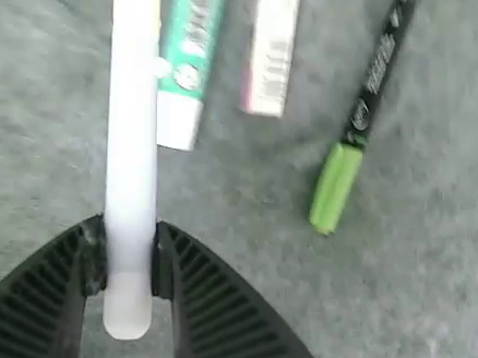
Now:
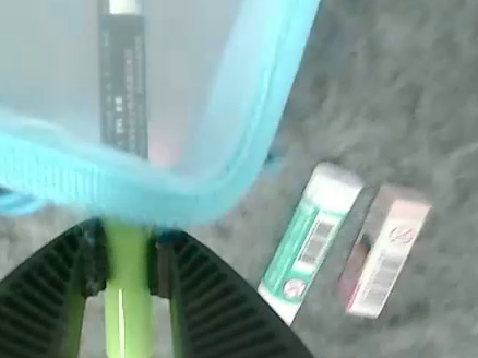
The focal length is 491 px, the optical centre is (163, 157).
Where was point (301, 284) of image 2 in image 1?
[196, 73]
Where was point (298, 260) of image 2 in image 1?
[188, 40]
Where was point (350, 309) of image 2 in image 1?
[252, 108]
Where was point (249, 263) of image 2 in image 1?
hidden
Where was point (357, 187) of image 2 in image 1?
out of view
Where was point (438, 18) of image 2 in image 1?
out of view
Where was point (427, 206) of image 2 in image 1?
out of view
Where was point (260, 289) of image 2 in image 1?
[156, 100]
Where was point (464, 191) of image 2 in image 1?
out of view
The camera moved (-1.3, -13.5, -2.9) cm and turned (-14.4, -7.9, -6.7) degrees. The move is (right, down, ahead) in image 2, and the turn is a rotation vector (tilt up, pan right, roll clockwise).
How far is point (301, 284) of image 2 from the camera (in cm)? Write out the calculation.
In image 1: (196, 73)
Lens distortion: small
Corrected for the turn = (196, 73) rotated by (14.4, 7.9, 6.7) degrees = (289, -57)
Shift in y = -57 - 284 = -341 px
Pixels from centre = -57 - 157 = -214 px
Depth = (focal length * move down - pixels from centre * move ahead) / shift = (491 * (-13.5) - (-214) * (-2.9)) / (-341) = (-6628.5 - 620.6) / (-341) = -7249.1 / (-341) = 21.3 cm
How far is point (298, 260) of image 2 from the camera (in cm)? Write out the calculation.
In image 1: (188, 40)
Lens distortion: small
Corrected for the turn = (188, 40) rotated by (14.4, 7.9, 6.7) degrees = (286, -97)
Shift in y = -97 - 260 = -357 px
Pixels from centre = -97 - 157 = -254 px
Depth = (focal length * move down - pixels from centre * move ahead) / shift = (491 * (-13.5) - (-254) * (-2.9)) / (-357) = (-6628.5 - 736.6) / (-357) = -7365.1 / (-357) = 20.6 cm
